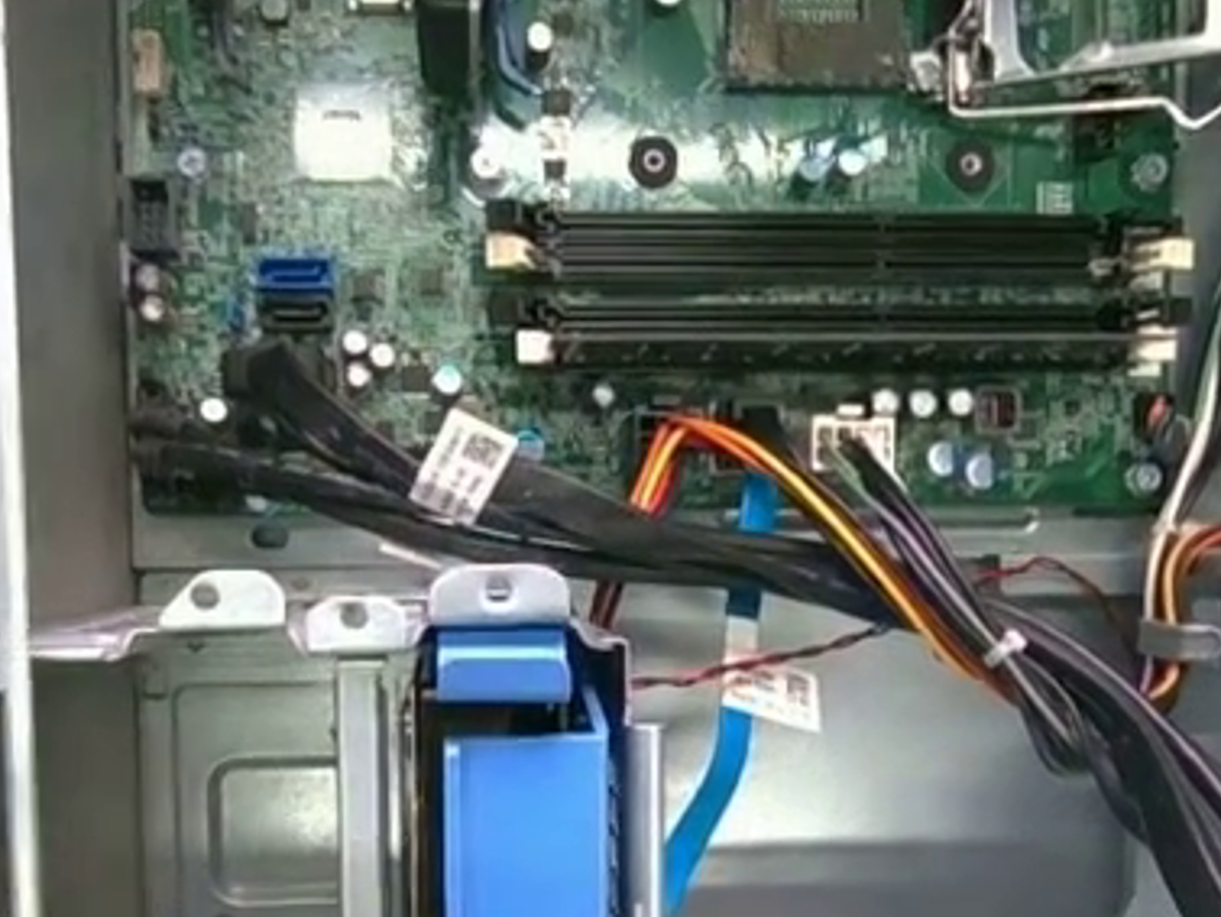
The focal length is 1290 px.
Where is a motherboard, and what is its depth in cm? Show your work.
Location: (571, 140)
Edges: (127, 183), (1174, 183)
Size in pixels = 1174 − 127 = 1047 px
Actual size ≈ 24.4 cm
Distance from the camera = focal length × actual size / size in pixels = 1290 × 24.4 / 1047 = 30.1 cm
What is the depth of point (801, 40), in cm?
29.7
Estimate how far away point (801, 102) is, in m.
0.30
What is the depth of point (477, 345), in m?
0.30
